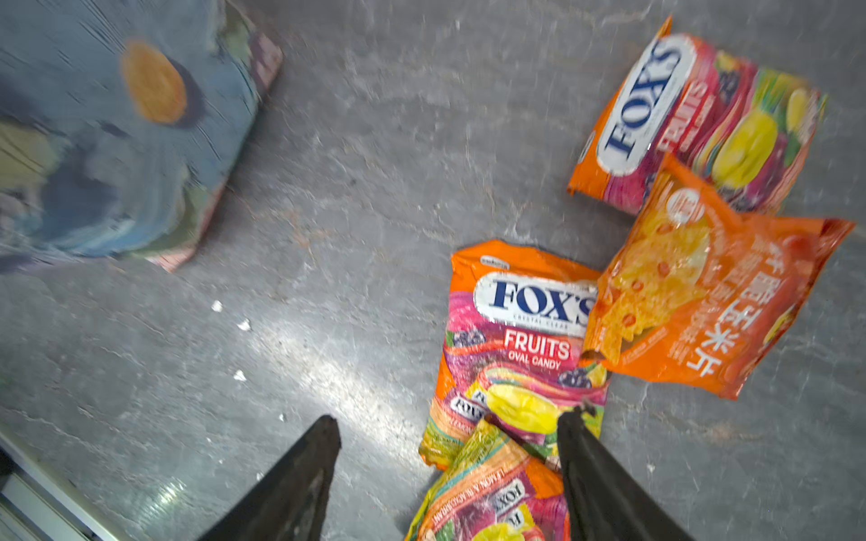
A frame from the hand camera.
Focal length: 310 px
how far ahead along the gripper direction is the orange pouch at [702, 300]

Estimated 10 centimeters.

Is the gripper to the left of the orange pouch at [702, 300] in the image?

yes

